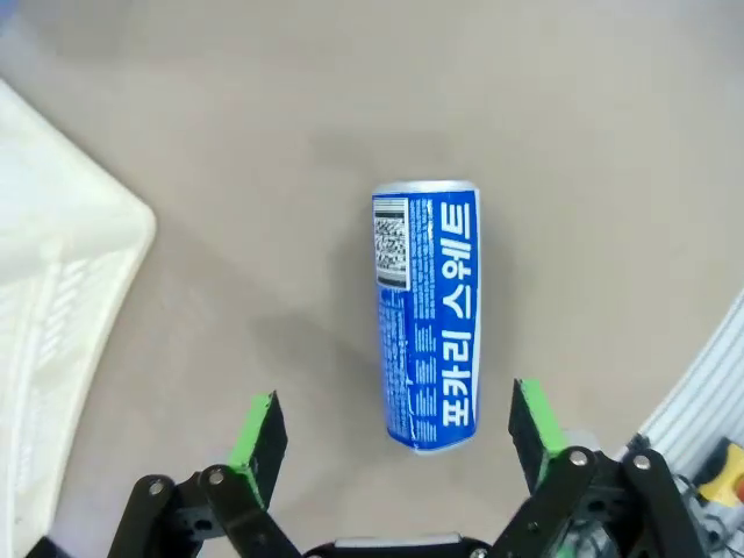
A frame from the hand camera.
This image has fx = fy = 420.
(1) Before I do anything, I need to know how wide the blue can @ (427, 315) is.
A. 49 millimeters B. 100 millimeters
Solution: A
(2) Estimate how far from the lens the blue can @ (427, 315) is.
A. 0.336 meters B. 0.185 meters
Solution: B
